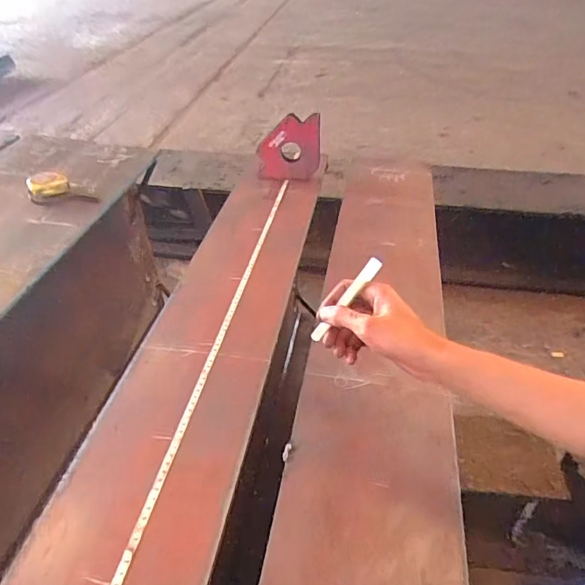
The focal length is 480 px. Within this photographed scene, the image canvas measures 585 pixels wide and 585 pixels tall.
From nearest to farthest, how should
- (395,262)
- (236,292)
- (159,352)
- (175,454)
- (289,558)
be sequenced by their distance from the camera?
1. (289,558)
2. (175,454)
3. (159,352)
4. (236,292)
5. (395,262)

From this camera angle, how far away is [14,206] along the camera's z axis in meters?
0.881

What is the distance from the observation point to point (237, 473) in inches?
19.59

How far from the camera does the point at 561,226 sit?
1467mm

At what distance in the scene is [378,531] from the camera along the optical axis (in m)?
0.457

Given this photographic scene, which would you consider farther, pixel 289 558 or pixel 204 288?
pixel 204 288

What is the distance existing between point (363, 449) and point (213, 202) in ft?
5.979

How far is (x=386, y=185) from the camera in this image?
100.8 cm

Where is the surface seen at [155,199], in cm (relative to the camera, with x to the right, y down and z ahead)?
(-63.3, -42.8, 220.2)

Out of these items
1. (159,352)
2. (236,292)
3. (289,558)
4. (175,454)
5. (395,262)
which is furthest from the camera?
(395,262)

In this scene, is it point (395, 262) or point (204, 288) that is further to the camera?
point (395, 262)

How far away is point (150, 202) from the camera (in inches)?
87.31

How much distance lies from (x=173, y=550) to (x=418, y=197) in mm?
789

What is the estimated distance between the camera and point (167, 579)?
43.4cm

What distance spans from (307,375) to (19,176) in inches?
28.73

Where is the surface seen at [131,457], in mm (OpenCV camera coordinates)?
(-176, 180, 523)

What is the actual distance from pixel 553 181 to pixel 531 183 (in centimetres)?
9.9

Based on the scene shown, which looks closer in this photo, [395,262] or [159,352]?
[159,352]

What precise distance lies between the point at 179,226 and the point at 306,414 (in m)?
2.041

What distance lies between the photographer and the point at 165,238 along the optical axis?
8.228ft

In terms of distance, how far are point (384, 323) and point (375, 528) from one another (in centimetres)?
19.5

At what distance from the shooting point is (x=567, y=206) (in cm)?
202.0

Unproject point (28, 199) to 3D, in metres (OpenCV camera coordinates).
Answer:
(-0.484, -0.171, 0.875)
